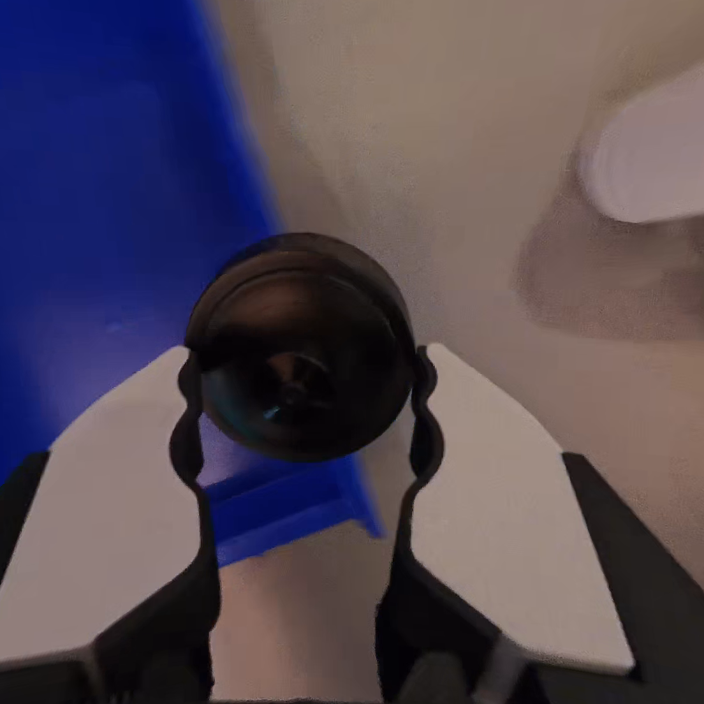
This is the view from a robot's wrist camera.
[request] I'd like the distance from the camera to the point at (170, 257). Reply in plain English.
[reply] The point at (170, 257) sits about 11.6 inches away.
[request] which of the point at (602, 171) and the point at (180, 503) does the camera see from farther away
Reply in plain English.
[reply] I think the point at (602, 171).
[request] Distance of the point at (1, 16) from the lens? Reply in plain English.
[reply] Maybe 8.5 inches.
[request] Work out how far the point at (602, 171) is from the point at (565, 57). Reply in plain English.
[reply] They're about 2.7 inches apart.
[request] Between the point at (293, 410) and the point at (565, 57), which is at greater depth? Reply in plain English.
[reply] the point at (565, 57)
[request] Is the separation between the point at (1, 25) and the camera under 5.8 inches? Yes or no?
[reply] No.
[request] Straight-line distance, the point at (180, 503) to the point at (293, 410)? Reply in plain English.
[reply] I'd say 2.5 inches.
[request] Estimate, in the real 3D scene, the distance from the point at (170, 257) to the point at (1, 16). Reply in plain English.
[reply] ~4.9 inches
